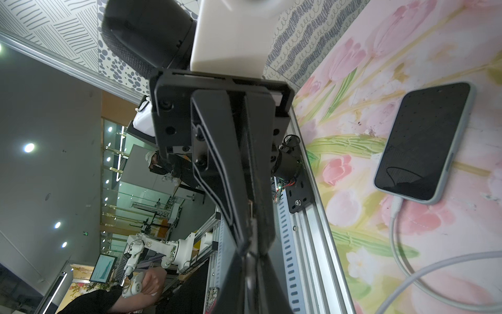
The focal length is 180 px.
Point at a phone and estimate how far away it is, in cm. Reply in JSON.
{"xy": [431, 120], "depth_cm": 23.2}
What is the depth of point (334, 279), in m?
0.284
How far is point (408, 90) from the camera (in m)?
0.281
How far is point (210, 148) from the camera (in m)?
0.093
